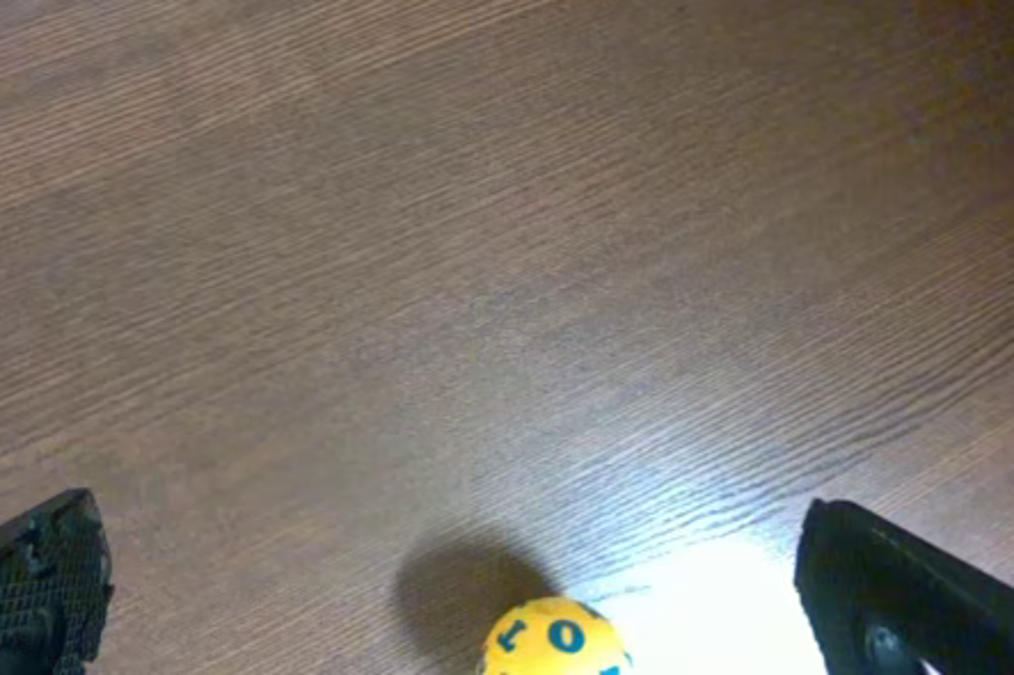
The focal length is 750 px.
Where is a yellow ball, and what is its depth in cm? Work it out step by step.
Location: (552, 639)
Opposite edges: (490, 636), (616, 636)
Apparent span = 616 − 490 = 126 px
Actual span ≈ 4.9 cm
Depth = focal length × actual span / apparent span = 750 × 4.9 / 126 = 29.2 cm
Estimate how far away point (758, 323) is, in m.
0.373
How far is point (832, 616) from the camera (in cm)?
8.8
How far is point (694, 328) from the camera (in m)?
0.365
